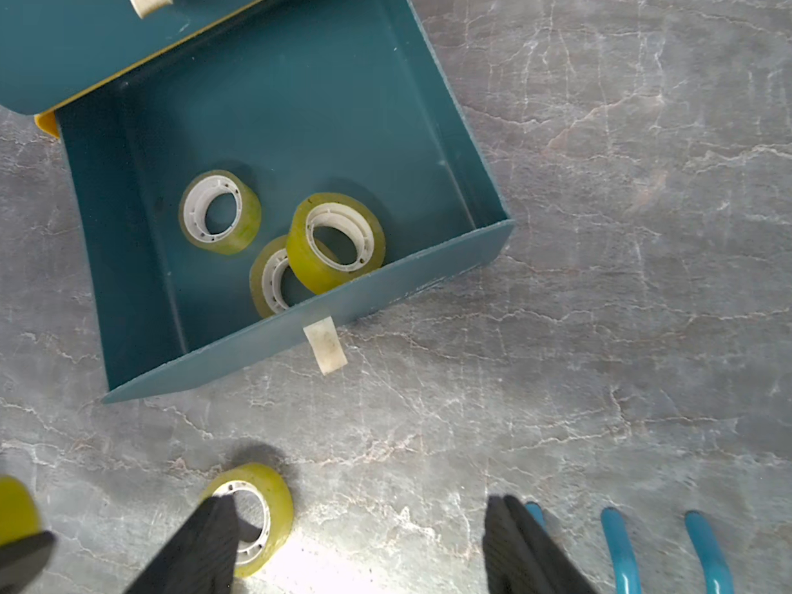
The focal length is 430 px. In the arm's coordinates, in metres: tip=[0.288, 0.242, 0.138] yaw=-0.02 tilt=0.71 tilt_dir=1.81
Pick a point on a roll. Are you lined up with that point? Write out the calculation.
Roll: at (217, 182)
Spot straight below the gripper: (411, 447)
Gap right in the image ≈ -0.106 m
Gap up in the image ≈ 0.133 m
Image right, in the arm's axes = (cos(yaw), sin(yaw)) = (cos(-0.02), sin(-0.02)) = (1.000, -0.020)
Image up, in the arm's axes = (-sin(yaw), cos(yaw)) = (0.020, 1.000)
Move = gap right × image right + gap up × image up = -0.106 × (1.000, -0.020) + 0.133 × (0.020, 1.000) = (-0.103, 0.135) m
Goal = tip + move = (0.288, 0.242) + (-0.103, 0.135) = (0.185, 0.377) m
Length of the move = √((-0.103)² + 0.135²) = 0.170 m
Lined up (within 0.02 m)? 0.170 ≥ 0.02, so no
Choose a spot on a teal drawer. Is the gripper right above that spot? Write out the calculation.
Teal drawer: at (307, 99)
Spot straight below the gripper: (411, 447)
Gap right in the image ≈ -0.057 m
Gap up in the image ≈ 0.183 m
Image right, in the arm's axes = (cos(yaw), sin(yaw)) = (cos(-0.02), sin(-0.02)) = (1.000, -0.020)
Image up, in the arm's axes = (-sin(yaw), cos(yaw)) = (0.020, 1.000)
Move = gap right × image right + gap up × image up = -0.057 × (1.000, -0.020) + 0.183 × (0.020, 1.000) = (-0.053, 0.184) m
Goal = tip + move = (0.288, 0.242) + (-0.053, 0.184) = (0.235, 0.426) m
Length of the move = √((-0.053)² + 0.184²) = 0.191 m
Lined up (within 0.02 m)? 0.191 ≥ 0.02, so no
